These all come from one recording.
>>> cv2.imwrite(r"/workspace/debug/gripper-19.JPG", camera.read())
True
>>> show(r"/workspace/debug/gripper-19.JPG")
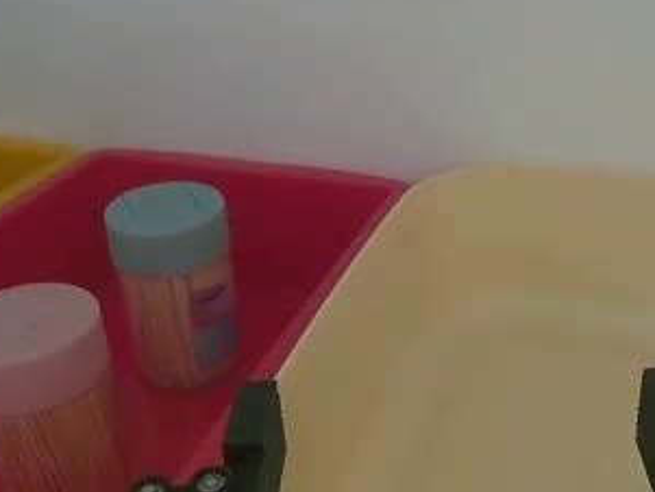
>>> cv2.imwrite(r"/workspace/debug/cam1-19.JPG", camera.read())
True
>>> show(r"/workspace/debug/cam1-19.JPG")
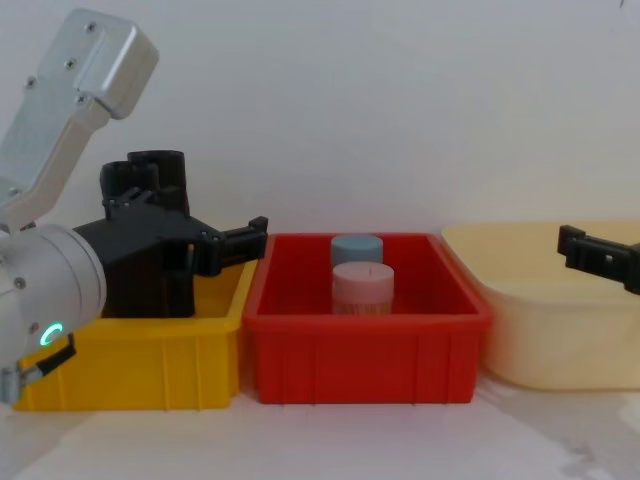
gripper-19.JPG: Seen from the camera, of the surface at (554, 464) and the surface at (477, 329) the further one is the surface at (477, 329).
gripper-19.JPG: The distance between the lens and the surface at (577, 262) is 16 inches.
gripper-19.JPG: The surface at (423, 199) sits 15 inches from the camera.
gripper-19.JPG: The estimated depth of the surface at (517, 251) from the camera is 16 inches.
